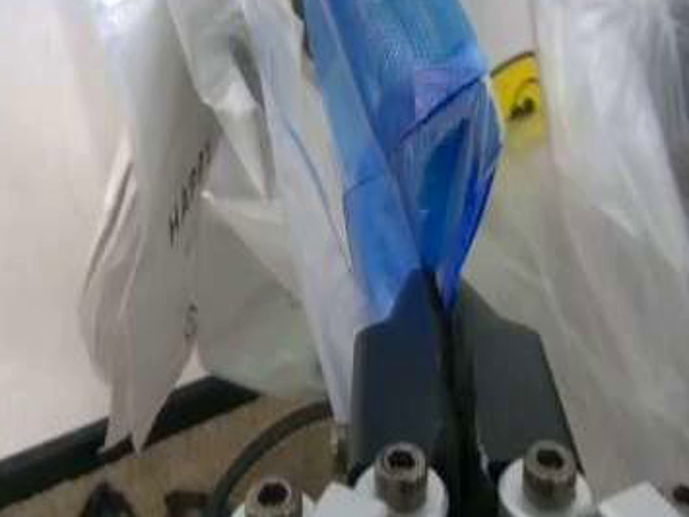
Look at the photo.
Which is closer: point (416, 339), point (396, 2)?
Point (416, 339)
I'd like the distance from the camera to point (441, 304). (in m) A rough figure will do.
0.13 m
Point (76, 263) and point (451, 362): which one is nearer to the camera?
Point (451, 362)
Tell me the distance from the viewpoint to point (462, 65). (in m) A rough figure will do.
0.13 m
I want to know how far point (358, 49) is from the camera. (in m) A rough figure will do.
0.14 m
